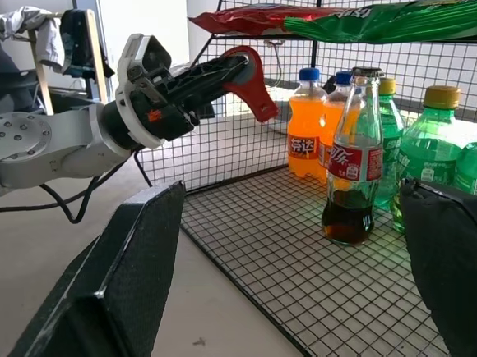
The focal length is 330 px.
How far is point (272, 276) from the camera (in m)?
0.291
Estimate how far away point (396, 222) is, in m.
0.355
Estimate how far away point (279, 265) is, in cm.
30.5
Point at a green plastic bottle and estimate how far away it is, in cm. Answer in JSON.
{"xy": [391, 121], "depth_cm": 36.3}
